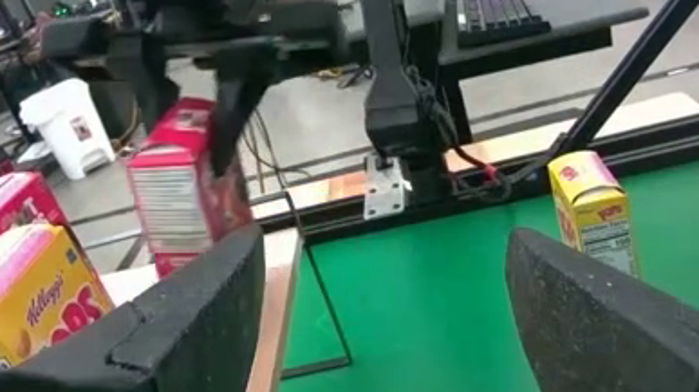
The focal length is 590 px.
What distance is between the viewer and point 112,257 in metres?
2.741

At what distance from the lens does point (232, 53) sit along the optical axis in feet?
1.105

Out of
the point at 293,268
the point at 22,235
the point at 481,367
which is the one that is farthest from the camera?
the point at 481,367

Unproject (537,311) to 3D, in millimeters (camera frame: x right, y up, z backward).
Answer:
(30, -18, -95)

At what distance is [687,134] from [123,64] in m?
0.622

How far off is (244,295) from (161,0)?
0.288 meters

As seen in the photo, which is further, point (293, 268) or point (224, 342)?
point (293, 268)

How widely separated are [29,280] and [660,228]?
1.765 ft

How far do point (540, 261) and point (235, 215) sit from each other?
30.2 centimetres

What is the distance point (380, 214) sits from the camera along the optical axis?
705mm

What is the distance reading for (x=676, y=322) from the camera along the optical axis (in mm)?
71

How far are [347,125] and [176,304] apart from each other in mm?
3164

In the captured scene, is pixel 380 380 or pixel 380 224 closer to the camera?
pixel 380 380

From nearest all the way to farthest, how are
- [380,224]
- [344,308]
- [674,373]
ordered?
[674,373], [344,308], [380,224]

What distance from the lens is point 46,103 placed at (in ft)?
11.633

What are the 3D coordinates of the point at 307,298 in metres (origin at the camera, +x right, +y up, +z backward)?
(-0.045, -0.109, -0.633)

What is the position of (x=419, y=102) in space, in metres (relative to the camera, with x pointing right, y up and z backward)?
(0.075, 0.102, -0.630)

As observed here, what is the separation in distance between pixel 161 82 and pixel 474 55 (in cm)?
77.2

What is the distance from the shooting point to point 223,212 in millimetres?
358

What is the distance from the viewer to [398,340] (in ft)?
1.788

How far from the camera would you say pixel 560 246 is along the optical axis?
97mm

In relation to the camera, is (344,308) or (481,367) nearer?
(481,367)

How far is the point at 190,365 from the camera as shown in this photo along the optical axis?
6.9cm
